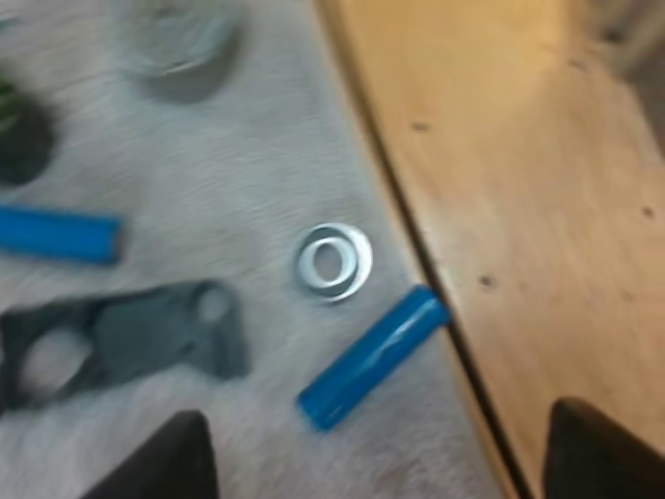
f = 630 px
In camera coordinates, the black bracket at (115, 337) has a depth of 0.238 m.
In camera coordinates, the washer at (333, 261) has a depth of 0.245 m.
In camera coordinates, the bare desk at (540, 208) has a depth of 0.246 m.
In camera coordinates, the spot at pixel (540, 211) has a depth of 0.246 m.
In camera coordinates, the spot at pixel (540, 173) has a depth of 0.248 m.
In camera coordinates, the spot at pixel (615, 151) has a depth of 0.248 m.
